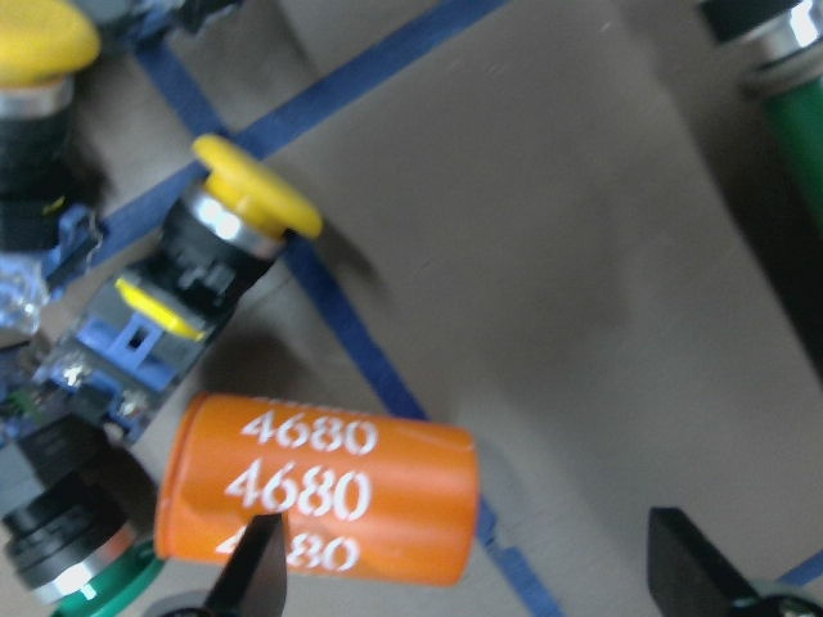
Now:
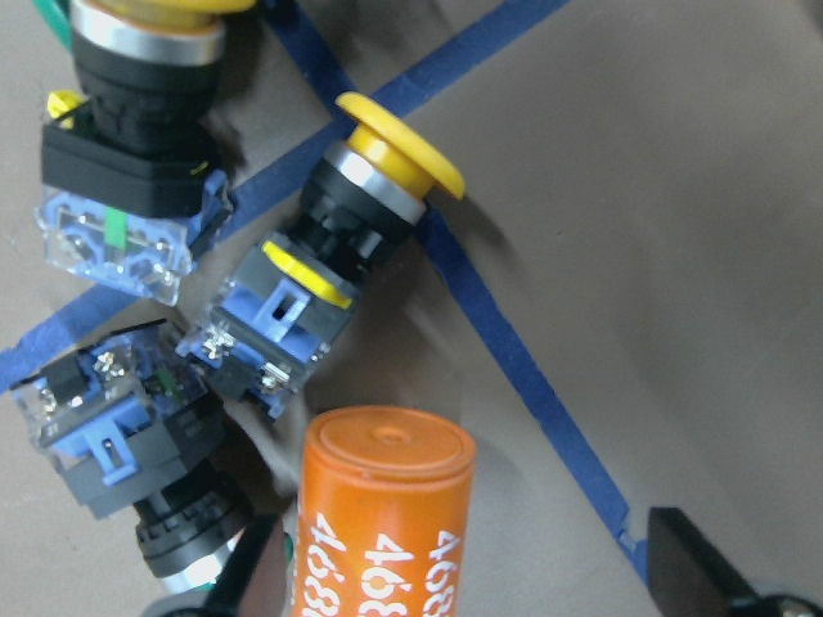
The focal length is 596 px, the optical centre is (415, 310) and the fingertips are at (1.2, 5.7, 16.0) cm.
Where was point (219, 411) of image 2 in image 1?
[85, 431]
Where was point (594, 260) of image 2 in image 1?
[459, 289]
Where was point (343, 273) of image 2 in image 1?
[198, 306]
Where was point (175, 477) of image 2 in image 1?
[34, 494]
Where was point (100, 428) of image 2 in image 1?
out of view
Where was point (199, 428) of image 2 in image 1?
[62, 446]
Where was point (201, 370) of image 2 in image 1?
[62, 394]
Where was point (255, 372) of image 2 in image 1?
[112, 398]
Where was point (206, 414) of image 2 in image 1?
[69, 433]
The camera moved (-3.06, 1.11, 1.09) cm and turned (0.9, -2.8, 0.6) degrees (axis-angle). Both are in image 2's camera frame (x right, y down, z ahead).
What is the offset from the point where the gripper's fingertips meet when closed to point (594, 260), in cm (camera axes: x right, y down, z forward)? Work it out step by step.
Same point in image 1: (459, 289)
Lens distortion: small
Without the rotation = (459, 289) rotated by (-0.9, 2.8, -0.6) degrees = (488, 298)
Parallax in x = 488 - 594 = -106 px
Pixels from centre = 488 - 415 = 73 px
Depth = (focal length × move right - pixels from centre × move ahead) / parallax = (596 × (-3.06) - 73 × 1.09) / (-106) = (-1823.76 - 79.57) / (-106) = -1903.33 / (-106) = 18.0 cm
Right of the camera = (x - centre x) × depth / focal length = (594 - 415) × 18.0 / 596 = 5.4 cm
Down from the camera = (y - centre y) × depth / focal length = (260 - 310) × 18.0 / 596 = -1.5 cm
From the fingertips = (right, down, depth) - fingertips = (5.4, -1.5, 18.0) - (1.2, 5.7, 16.0) = (4.2, -7.2, 2.0) cm
If I closed now, would that point be between the fingertips? no
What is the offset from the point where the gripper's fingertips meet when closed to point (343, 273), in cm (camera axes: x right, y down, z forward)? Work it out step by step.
Same point in image 1: (198, 306)
Lens distortion: small
Without the rotation = (198, 306) rotated by (-0.9, 2.8, -0.6) degrees = (230, 317)
Parallax in x = 230 - 343 = -113 px
Pixels from centre = 230 - 415 = -185 px
Depth = (focal length × move right - pixels from centre × move ahead) / parallax = (596 × (-3.06) - (-185) × 1.09) / (-113) = (-1823.76 - (-201.65)) / (-113) = -1622.11 / (-113) = 14.4 cm
Right of the camera = (x - centre x) × depth / focal length = (343 - 415) × 14.4 / 596 = -1.7 cm
Down from the camera = (y - centre y) × depth / focal length = (273 - 310) × 14.4 / 596 = -0.9 cm
From the fingertips = (right, down, depth) - fingertips = (-1.7, -0.9, 14.4) - (1.2, 5.7, 16.0) = (-2.9, -6.6, -1.6) cm
If I closed now, would that point be between the fingertips? no
